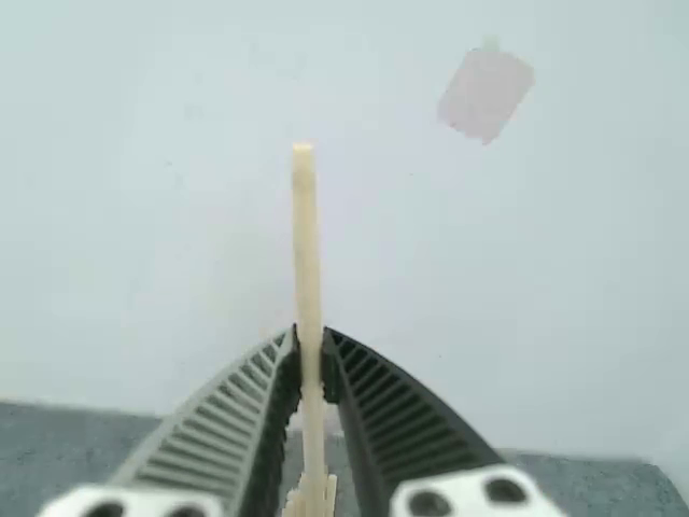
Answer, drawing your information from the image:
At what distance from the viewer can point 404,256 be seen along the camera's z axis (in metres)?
0.450

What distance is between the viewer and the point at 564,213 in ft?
1.431

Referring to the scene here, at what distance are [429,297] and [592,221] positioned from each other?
16.2cm

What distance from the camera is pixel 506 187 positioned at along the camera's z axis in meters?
0.415

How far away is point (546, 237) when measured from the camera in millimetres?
450

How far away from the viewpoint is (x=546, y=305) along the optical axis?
0.503 m

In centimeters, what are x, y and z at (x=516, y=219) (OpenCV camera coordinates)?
(16.1, -3.1, 43.5)

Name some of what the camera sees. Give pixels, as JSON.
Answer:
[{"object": "single wooden chopstick", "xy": [304, 249]}]

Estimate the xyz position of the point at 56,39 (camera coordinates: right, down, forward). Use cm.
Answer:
(-17.4, -13.5, 30.8)

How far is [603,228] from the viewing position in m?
0.448

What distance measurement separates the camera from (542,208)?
0.430 m

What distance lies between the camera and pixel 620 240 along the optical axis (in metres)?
0.459

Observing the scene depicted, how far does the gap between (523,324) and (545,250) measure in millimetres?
98

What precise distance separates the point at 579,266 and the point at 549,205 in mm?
86

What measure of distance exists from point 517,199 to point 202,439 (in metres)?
0.390
